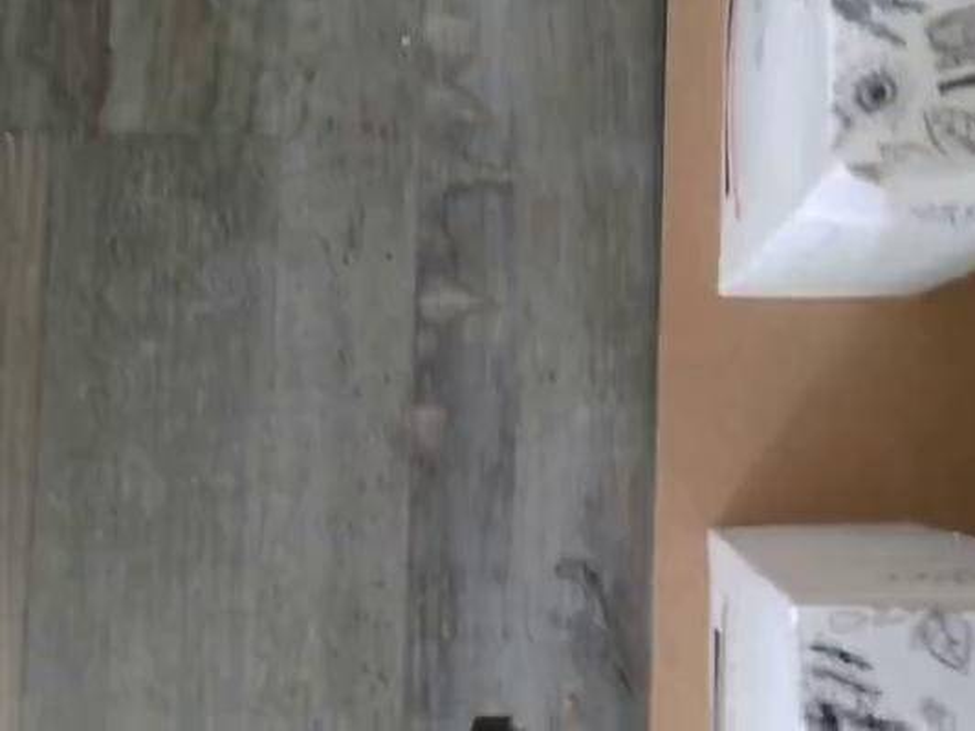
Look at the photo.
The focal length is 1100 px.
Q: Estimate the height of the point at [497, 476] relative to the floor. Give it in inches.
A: 0 inches
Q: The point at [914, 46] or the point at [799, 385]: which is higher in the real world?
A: the point at [914, 46]
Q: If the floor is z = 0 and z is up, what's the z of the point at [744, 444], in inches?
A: 3 inches
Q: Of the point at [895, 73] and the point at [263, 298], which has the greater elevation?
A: the point at [895, 73]
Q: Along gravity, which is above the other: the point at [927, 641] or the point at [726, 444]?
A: the point at [927, 641]
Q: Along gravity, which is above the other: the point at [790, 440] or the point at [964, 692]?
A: the point at [964, 692]
